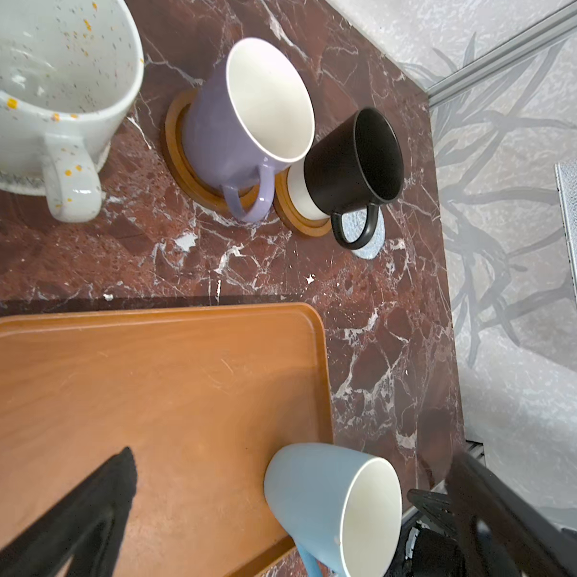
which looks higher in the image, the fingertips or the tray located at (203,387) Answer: the tray located at (203,387)
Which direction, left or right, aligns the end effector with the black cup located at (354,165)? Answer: right
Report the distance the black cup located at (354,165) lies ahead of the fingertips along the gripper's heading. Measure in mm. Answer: about 246 millimetres
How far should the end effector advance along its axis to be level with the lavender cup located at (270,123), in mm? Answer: about 276 millimetres
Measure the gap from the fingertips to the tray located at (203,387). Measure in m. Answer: about 0.203 metres
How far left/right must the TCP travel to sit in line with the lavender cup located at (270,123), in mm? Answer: 14 millimetres left
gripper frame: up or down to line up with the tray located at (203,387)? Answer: down
